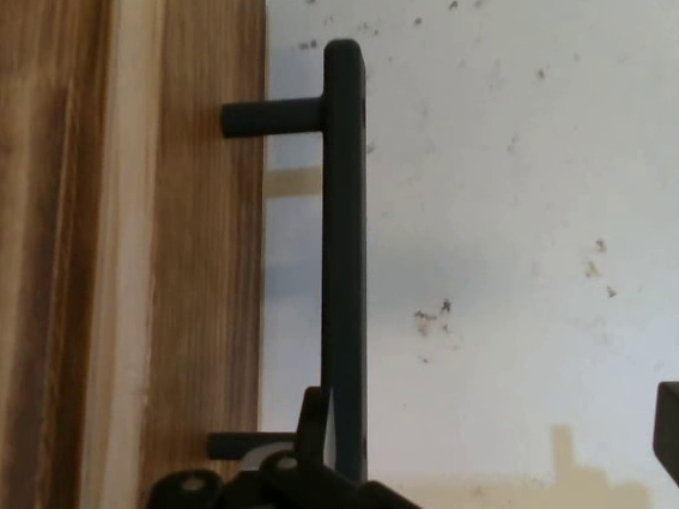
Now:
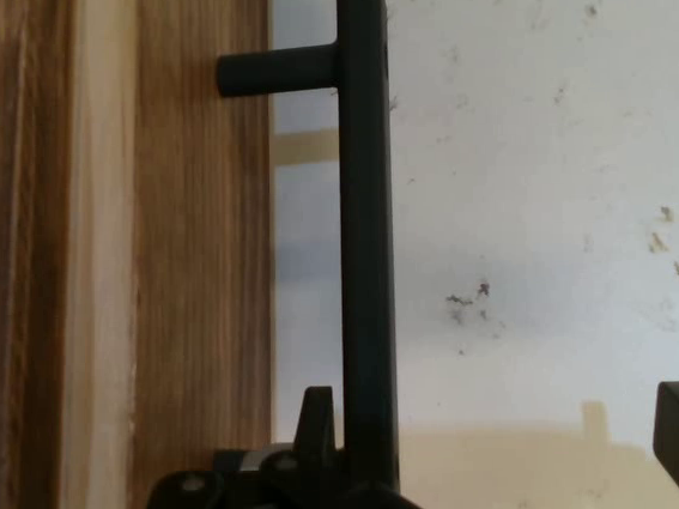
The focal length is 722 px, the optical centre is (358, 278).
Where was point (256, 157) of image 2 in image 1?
[252, 189]
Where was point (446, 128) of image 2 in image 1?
[416, 169]
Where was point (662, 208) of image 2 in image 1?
[597, 241]
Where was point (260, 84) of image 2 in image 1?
[257, 128]
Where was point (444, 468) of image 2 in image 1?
[409, 463]
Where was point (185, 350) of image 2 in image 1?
[188, 345]
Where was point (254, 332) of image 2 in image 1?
[245, 339]
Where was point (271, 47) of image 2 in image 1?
[267, 97]
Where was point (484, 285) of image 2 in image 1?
[446, 303]
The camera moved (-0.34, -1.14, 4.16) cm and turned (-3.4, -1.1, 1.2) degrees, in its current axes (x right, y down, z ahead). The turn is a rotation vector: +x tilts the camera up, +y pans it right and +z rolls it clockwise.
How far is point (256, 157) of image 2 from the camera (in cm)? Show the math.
Match in image 1: (252, 189)
Lens distortion: small
Corrected for the turn = (252, 189) rotated by (3.4, 1.1, -1.2) degrees = (263, 148)
Shift in y = 148 - 157 = -9 px, too small to triangulate
Depth by eye: about 28.0 cm
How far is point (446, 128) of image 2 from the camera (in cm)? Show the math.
Match in image 1: (416, 169)
Lens distortion: small
Corrected for the turn = (416, 169) rotated by (3.4, 1.1, -1.2) degrees = (428, 123)
Shift in x = 428 - 446 = -18 px
Pixels from centre = 428 - 358 = 70 px
Depth = (focal length * move right - pixels from centre * move ahead) / shift = (722 * (-0.34) - 70 * 4.16) / (-18) = (-245.48 - 291.2) / (-18) = -536.68 / (-18) = 29.8 cm
